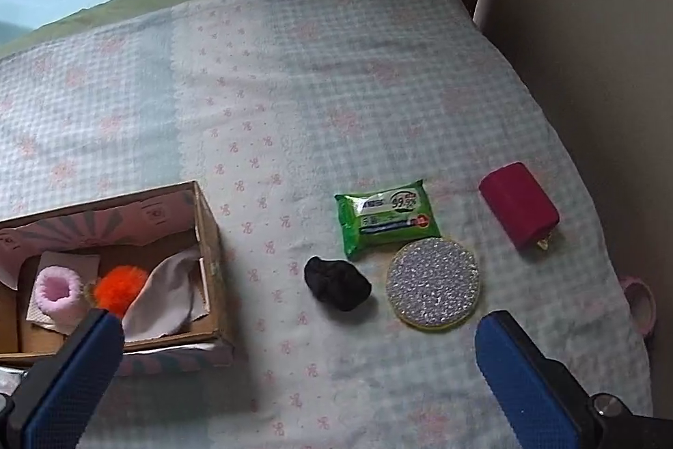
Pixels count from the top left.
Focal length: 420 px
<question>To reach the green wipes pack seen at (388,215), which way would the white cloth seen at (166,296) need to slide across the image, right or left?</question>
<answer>right</answer>
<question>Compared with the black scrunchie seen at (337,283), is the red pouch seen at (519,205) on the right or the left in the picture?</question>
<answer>right</answer>
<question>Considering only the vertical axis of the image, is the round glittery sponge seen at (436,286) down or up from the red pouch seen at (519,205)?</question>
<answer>down</answer>
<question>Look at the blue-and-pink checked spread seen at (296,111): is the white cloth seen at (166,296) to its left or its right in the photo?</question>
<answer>left</answer>
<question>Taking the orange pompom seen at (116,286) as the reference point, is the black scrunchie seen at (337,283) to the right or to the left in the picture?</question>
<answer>right</answer>
